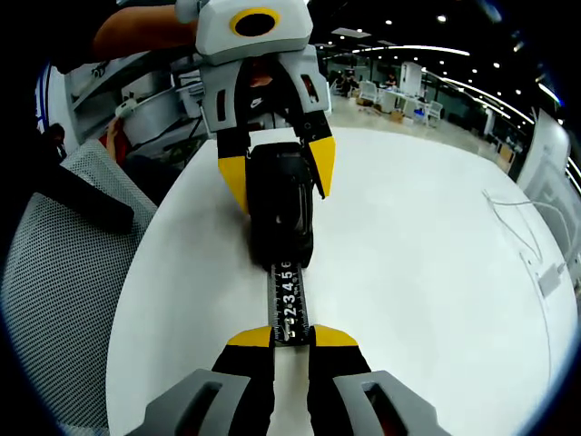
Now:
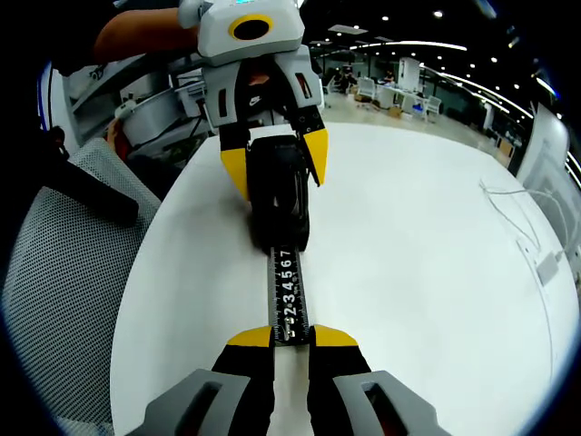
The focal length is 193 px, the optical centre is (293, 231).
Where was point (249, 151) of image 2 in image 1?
[249, 159]
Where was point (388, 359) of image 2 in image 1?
hidden
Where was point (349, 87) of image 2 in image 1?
[350, 91]
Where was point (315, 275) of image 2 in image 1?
[318, 288]
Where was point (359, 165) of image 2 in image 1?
[362, 172]
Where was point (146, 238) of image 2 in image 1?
[143, 243]
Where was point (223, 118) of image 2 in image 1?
[222, 122]
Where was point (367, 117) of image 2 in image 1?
[368, 121]
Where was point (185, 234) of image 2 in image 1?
[182, 241]
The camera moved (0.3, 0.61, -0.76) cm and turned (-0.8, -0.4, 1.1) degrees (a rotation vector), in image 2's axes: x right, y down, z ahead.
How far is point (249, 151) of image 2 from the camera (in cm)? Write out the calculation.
Match in image 1: (249, 159)
Lens distortion: too large to triangulate
Depth by eye ≈ 14.2 cm
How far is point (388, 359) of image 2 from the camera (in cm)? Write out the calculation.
Match in image 1: hidden, so can't triangulate
Depth by eye ≈ 10.1 cm
